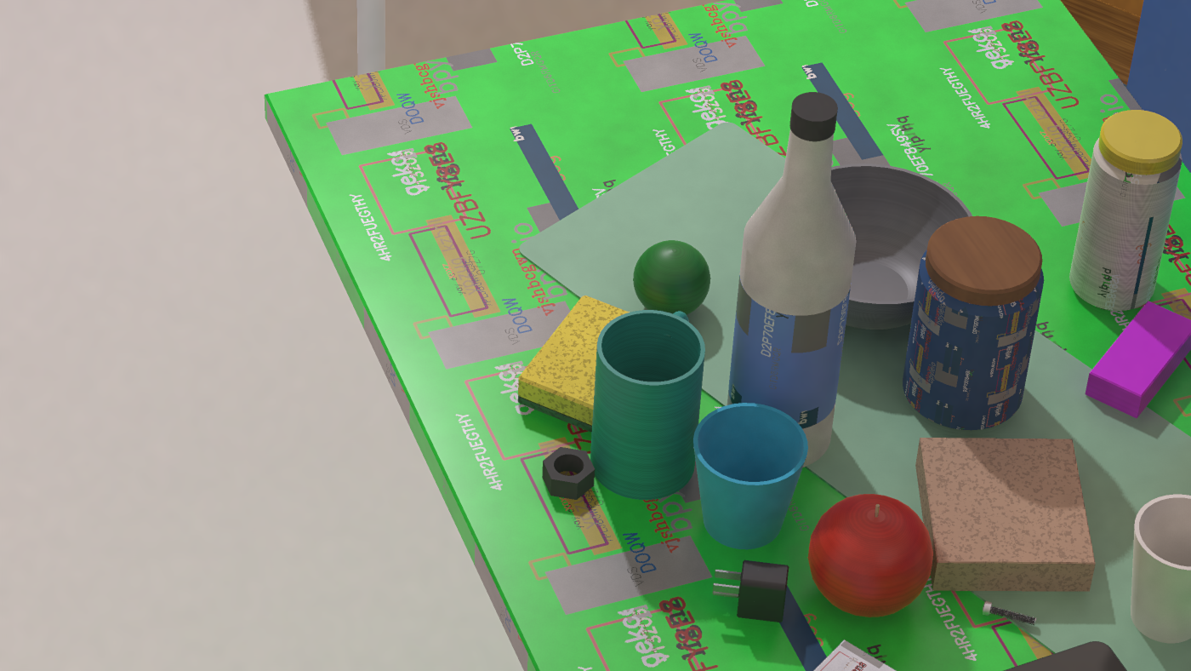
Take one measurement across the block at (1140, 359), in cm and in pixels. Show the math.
Physical size ≈ 4.7 cm
Edges: (1116, 340), (1167, 380)
Apparent size = √((1167 − 1116)² + (380 − 340)²) = 65 px
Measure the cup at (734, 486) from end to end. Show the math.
Physical size ≈ 9.8 cm
Edges: (716, 540), (764, 405)
Apparent size = √((764 − 716)² + (540 − 405)²) = 143 px
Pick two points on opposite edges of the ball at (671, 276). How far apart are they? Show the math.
Physical size ≈ 5.6 cm
Edges: (634, 270), (709, 283)
Apparent size = √((709 − 634)² + (283 − 270)²) = 76 px
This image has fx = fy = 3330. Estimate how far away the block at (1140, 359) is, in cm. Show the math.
Distance from the camera = focal length × physical size ÷ apparent size = 3330 × 4.7 ÷ 65 = 240.8 cm
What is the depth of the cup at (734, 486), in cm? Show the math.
Distance from the camera = focal length × physical size ÷ apparent size = 3330 × 9.8 ÷ 143 = 228.2 cm
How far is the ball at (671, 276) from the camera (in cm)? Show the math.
Distance from the camera = focal length × physical size ÷ apparent size = 3330 × 5.6 ÷ 76 = 245.4 cm
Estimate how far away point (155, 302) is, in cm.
335.3
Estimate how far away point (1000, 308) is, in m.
2.300
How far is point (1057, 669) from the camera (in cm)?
221.4
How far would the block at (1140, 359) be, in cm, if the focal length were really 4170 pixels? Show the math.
Distance from the camera = focal length × physical size ÷ apparent size = 4170 × 4.7 ÷ 65 = 301.5 cm
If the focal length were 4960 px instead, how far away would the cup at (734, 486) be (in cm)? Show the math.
Distance from the camera = focal length × physical size ÷ apparent size = 4960 × 9.8 ÷ 143 = 339.9 cm
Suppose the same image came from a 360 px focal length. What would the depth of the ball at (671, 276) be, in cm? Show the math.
Distance from the camera = focal length × physical size ÷ apparent size = 360 × 5.6 ÷ 76 = 26.5 cm
